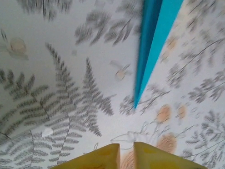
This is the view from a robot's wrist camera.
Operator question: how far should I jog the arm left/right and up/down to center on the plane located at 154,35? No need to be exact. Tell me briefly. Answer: Just 2 centimeters right and 4 centimeters up.
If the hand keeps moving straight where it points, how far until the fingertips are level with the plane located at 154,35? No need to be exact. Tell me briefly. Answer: 8 centimeters from the fingertips.
